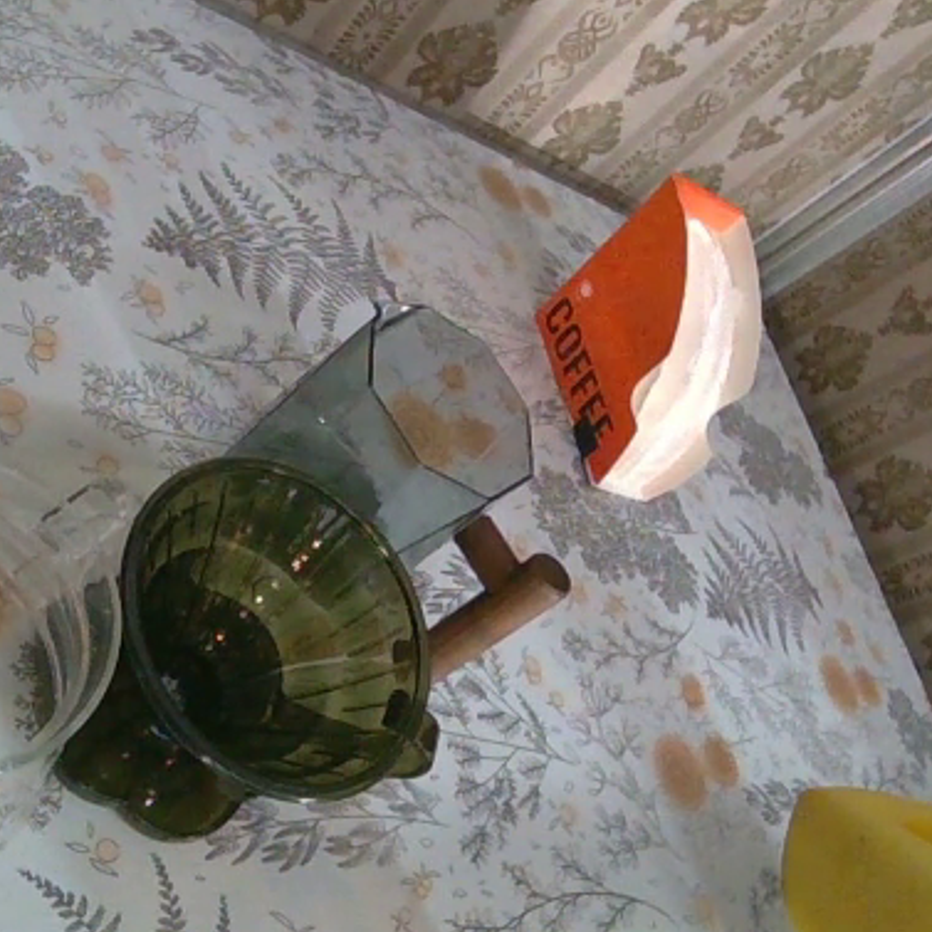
- In a NumPy image array indexed as img[row, col] with row 0 at the top, is the row index of the coffee filter pack smaller than that of the wooden handle?
= yes
- If you rotated this photo by 180 degrees, would the wooden handle be the higher of the two, compared with the coffee filter pack?
= yes
- If you scanned the image starting at its left edge, which would you reach last, the coffee filter pack or the wooden handle?
= the coffee filter pack
- With a horizontal ruler's zero at the left edge of the photo, which has the larger reading, the coffee filter pack or the wooden handle?
= the coffee filter pack
- Turning the image 90 degrees counterclockwise, in which half would the dark green dripper land, bottom or top?
= bottom
